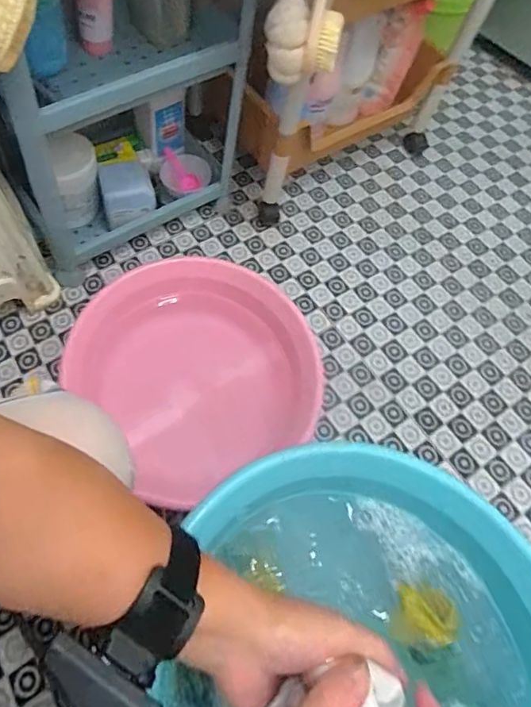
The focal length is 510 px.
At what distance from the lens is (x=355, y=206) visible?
3.409ft

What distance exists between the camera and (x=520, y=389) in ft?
3.051

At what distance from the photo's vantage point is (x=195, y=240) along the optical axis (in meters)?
0.941

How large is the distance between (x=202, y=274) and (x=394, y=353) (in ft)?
1.177

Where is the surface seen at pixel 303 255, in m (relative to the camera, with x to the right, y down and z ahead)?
(0.065, -0.202, 0.965)

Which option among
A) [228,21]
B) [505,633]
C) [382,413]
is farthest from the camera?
[382,413]

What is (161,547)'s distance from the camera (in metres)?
0.314

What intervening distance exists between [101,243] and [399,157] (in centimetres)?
69.3

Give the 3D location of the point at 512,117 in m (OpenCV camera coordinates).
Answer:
(0.597, -0.600, 1.243)

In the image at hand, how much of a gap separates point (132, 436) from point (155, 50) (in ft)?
2.017

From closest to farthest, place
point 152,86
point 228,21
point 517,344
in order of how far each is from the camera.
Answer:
point 152,86 < point 228,21 < point 517,344

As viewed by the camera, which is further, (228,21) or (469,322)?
(469,322)

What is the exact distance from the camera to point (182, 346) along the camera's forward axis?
0.832 meters

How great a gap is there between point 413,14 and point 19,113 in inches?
28.80

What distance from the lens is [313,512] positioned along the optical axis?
535mm

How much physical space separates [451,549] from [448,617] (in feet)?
0.174

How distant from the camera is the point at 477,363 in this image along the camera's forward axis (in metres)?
0.934

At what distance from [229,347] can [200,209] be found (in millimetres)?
300

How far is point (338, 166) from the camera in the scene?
1.070 meters

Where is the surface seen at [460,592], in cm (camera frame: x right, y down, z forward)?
(16.4, 19.4, 52.8)

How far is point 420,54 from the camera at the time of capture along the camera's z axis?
3.080 ft

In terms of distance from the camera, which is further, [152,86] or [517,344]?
[517,344]

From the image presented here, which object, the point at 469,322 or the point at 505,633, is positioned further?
the point at 469,322
